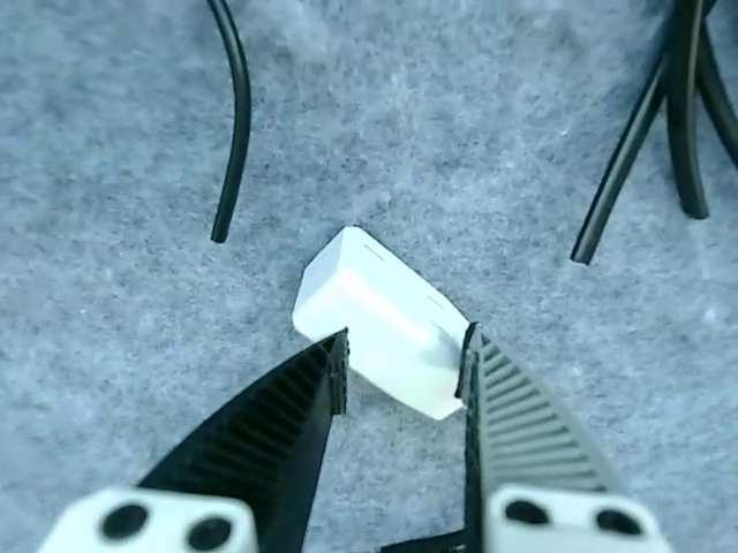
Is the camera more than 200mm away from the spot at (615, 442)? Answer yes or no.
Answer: No.
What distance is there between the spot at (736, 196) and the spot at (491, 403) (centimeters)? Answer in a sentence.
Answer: The direct distance between the spot at (736, 196) and the spot at (491, 403) works out to 7.4cm.
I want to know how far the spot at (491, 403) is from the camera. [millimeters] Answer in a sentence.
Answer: The range from the camera to the spot at (491, 403) is 101mm.
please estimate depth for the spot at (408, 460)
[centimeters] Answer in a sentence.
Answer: The camera is separated from the spot at (408, 460) by 17.4cm.
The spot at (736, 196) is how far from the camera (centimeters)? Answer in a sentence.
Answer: The spot at (736, 196) has a depth from the camera of 11.7cm.
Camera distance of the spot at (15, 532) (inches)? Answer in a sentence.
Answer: The spot at (15, 532) lies at roughly 8.1in from the camera.
